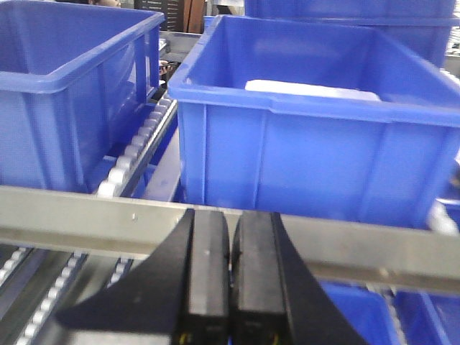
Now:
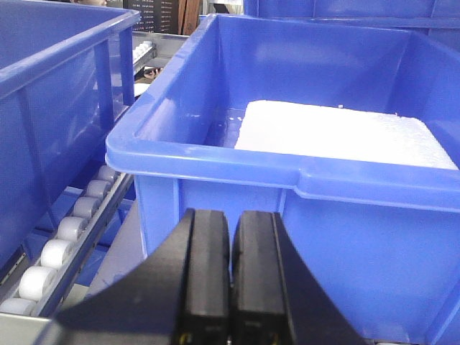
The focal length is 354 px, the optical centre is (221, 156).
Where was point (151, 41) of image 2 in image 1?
[165, 38]
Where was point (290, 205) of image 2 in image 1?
[268, 123]
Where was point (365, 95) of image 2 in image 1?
[340, 78]
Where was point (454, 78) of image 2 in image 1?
[396, 61]
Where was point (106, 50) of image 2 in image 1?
[142, 43]
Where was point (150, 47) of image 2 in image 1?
[165, 43]
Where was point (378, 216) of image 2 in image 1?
[316, 129]
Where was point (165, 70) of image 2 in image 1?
[192, 51]
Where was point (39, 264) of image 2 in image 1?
[108, 181]
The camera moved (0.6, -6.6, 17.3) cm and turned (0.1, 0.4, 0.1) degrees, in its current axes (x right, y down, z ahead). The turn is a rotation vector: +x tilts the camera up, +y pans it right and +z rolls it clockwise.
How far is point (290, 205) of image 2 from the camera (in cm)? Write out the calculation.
Same point in image 1: (268, 123)
Lens distortion: small
Without the rotation = (268, 123) rotated by (-0.1, -0.4, -0.1) degrees = (265, 124)
Shift in y = 124 - 205 = -81 px
Pixels from centre = 124 - 156 = -32 px
Depth = (focal length * move down - pixels from centre * move ahead) / shift = (354 * (-6.6) - (-32) * 17.3) / (-81) = (-2336.4 - (-553.6)) / (-81) = -1782.8 / (-81) = 22.0 cm
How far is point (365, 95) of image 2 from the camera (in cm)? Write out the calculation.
Same point in image 1: (340, 78)
Lens distortion: small
Without the rotation = (340, 78) rotated by (-0.1, -0.4, -0.1) degrees = (337, 79)
Shift in x = 337 - 365 = -28 px
Pixels from centre = 337 - 221 = 116 px
Depth = (focal length * move right - pixels from centre * move ahead) / shift = (354 * 0.6 - 116 * 17.3) / (-28) = (212.4 - 2006.8) / (-28) = -1794.4 / (-28) = 64.1 cm
